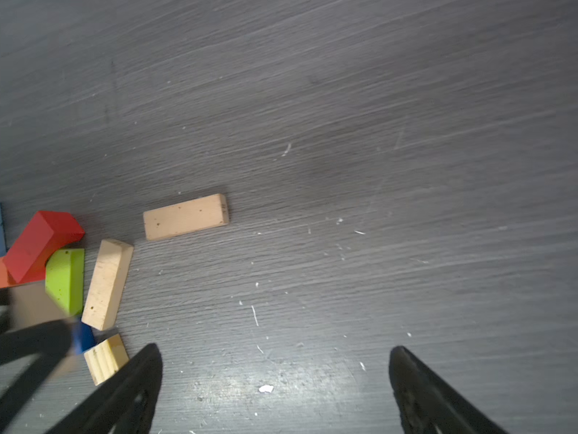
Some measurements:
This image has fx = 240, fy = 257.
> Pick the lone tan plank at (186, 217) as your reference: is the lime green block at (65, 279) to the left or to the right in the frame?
left
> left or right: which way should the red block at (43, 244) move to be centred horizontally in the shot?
right
